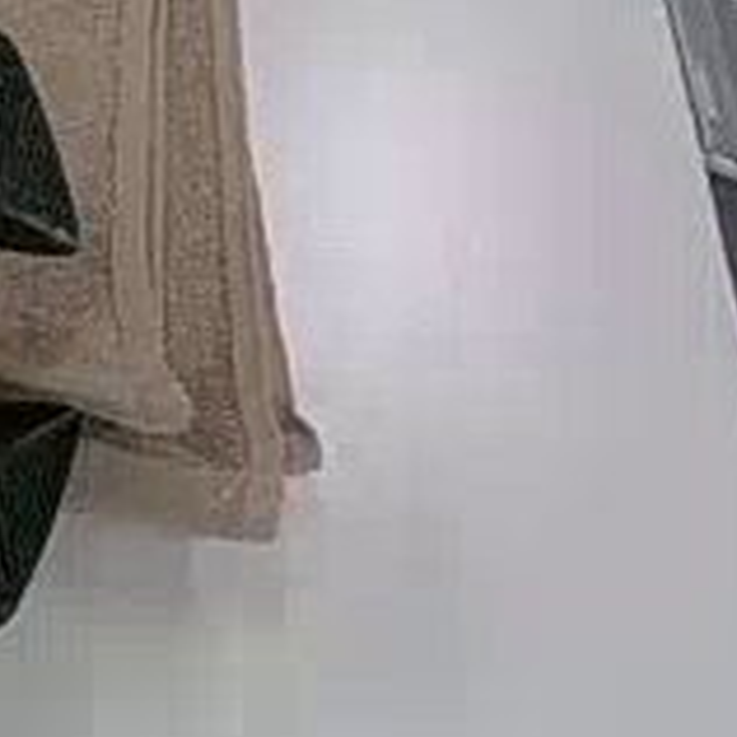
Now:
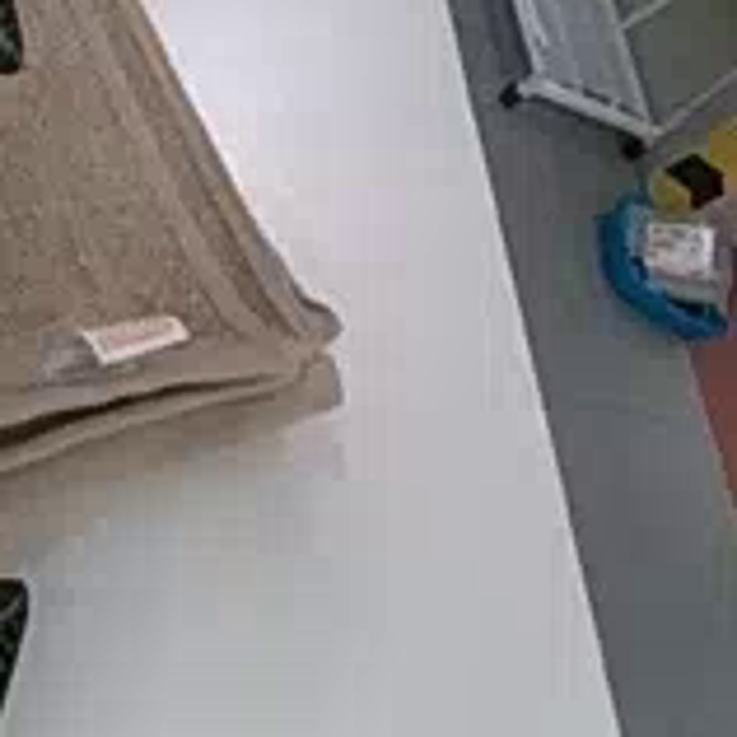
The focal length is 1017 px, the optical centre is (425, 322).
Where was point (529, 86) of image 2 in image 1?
hidden
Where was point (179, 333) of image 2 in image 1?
moved
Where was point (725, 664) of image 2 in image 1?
out of view
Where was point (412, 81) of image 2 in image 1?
[655, 164]
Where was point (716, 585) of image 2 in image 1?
out of view
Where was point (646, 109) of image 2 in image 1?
out of view
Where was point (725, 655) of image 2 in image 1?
out of view
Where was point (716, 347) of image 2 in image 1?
out of view
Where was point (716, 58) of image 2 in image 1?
out of view
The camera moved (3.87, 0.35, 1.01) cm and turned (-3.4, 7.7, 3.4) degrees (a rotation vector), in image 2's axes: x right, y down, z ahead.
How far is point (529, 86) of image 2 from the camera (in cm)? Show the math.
Same point in image 1: hidden, so can't triangulate
Depth ≈ 200.1 cm
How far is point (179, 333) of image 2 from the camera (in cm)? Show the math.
Same point in image 1: it moved, so can't triangulate
Depth ≈ 28.3 cm
